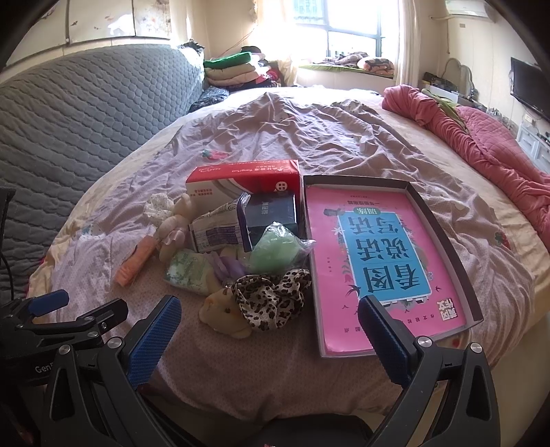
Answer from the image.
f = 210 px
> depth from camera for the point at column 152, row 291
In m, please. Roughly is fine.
0.25 meters
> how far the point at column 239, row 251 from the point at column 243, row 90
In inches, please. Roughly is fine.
70 inches
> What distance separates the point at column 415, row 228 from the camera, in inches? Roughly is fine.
12 inches
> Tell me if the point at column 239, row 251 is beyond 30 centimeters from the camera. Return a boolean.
false
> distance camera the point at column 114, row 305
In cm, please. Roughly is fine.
12 centimeters
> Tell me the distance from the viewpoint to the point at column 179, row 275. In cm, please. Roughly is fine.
26 centimeters
